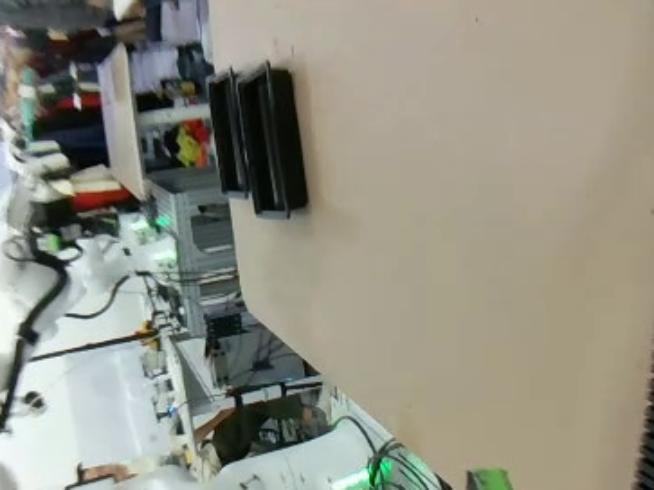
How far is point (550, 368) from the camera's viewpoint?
16.10 inches

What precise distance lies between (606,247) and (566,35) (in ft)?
0.41

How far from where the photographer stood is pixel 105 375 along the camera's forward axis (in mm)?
2734

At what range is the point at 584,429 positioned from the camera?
38.2 centimetres

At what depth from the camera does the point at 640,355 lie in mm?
333

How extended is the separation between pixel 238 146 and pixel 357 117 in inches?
14.49

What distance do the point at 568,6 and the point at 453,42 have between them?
12.1 centimetres

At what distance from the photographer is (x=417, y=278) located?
1.848 ft

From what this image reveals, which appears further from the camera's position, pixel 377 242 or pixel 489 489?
pixel 377 242

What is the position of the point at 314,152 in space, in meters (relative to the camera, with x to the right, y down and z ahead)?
(-0.014, -0.105, 0.732)

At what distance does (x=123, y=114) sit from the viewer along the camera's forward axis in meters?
2.50

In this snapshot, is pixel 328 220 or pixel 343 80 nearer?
pixel 343 80

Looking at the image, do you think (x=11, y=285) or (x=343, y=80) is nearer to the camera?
(x=343, y=80)

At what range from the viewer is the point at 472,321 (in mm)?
490

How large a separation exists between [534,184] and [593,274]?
0.237ft

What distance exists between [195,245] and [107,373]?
2.407ft

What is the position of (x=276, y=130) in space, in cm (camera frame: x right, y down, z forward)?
(-5.7, -13.3, 74.7)

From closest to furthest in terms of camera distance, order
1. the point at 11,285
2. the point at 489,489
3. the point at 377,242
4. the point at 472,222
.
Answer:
the point at 489,489
the point at 472,222
the point at 377,242
the point at 11,285

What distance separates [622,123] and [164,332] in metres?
2.68

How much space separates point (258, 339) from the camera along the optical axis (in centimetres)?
318.0

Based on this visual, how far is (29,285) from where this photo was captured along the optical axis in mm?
1013

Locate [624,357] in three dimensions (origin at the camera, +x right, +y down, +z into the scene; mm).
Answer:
(171, 61, 346)

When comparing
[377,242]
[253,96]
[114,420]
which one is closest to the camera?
[377,242]
